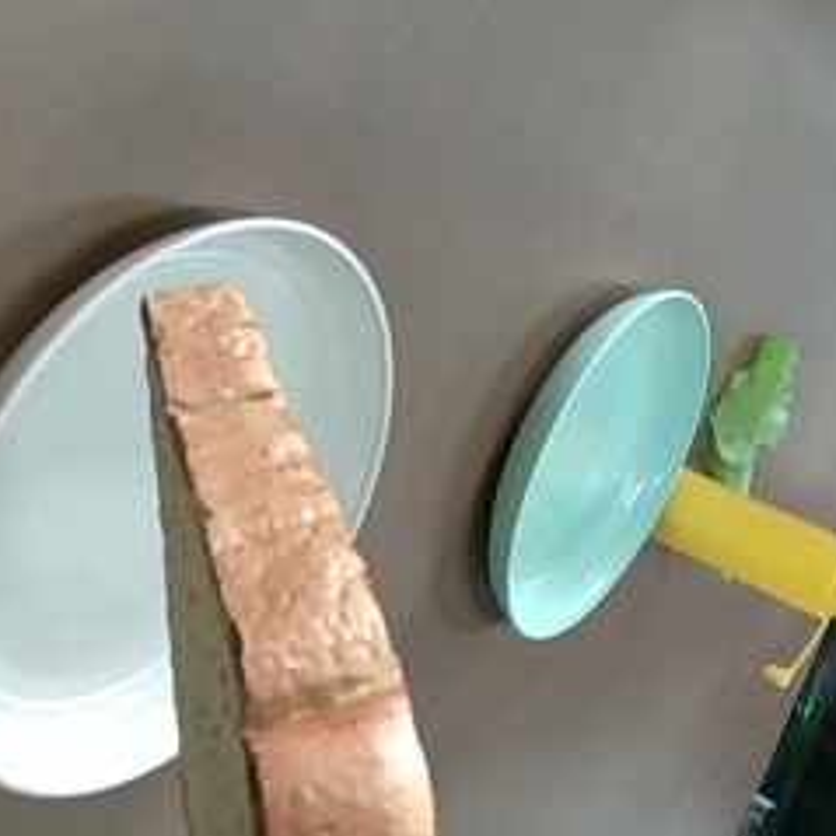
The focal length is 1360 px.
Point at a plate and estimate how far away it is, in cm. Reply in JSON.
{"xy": [603, 442], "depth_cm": 73.4}
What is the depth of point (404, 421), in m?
0.569
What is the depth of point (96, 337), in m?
0.383
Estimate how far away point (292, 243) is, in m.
0.424
